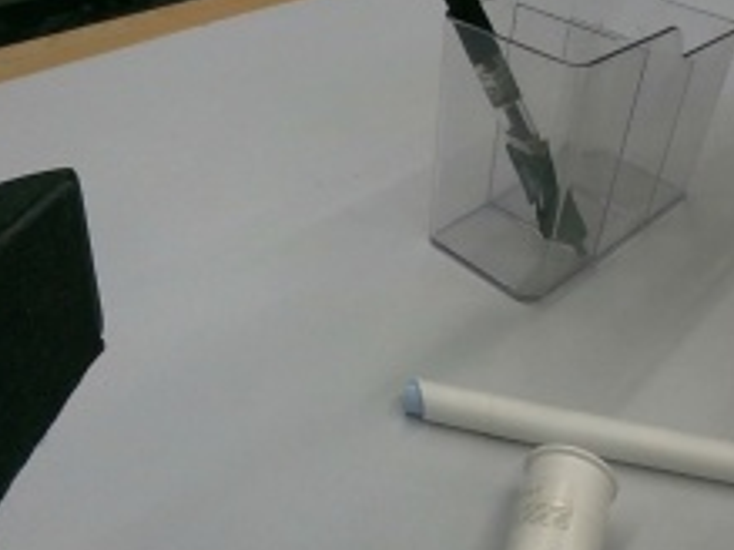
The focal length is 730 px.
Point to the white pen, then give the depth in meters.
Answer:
[641, 444], 0.228 meters

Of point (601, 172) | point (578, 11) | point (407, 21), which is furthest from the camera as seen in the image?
point (407, 21)

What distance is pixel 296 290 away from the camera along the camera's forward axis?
29.5 cm

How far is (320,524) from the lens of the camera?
217 mm

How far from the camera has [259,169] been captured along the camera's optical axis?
364 millimetres

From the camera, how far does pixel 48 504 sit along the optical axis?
222 mm

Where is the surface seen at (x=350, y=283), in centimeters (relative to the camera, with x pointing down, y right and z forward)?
(0.3, -0.6, 29.8)

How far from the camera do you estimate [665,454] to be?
0.23 m

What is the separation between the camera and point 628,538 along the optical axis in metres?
0.21

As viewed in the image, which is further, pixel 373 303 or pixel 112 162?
pixel 112 162

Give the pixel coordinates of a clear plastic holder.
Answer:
(584, 135)

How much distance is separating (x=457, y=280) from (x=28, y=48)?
1.274 ft

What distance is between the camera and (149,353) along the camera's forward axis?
0.879 ft

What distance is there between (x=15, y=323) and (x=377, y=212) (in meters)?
0.27

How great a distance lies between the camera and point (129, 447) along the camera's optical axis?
0.778 feet

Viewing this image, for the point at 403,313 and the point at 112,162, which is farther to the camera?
the point at 112,162

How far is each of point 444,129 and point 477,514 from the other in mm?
141

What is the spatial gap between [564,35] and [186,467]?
0.690 feet

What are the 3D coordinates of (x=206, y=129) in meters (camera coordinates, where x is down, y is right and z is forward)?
(-0.079, -0.086, 0.393)
